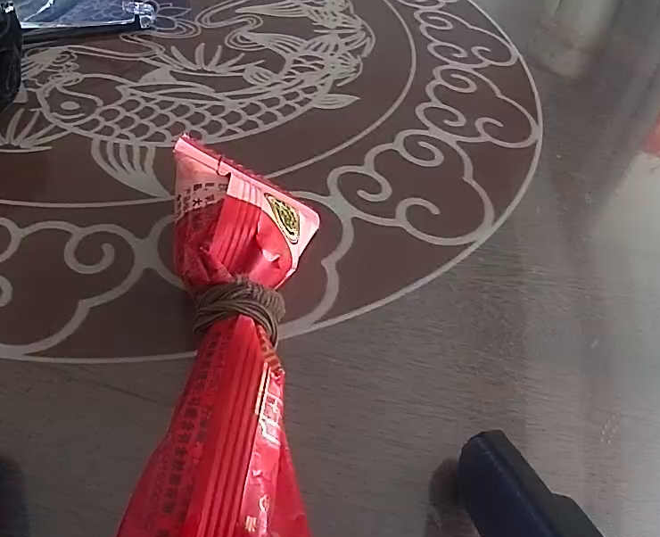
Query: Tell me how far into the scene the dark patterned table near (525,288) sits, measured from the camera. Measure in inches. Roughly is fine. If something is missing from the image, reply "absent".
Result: 6 inches
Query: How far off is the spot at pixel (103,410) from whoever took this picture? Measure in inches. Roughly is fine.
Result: 4 inches
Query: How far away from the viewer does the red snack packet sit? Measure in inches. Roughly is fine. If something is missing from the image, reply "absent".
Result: 3 inches
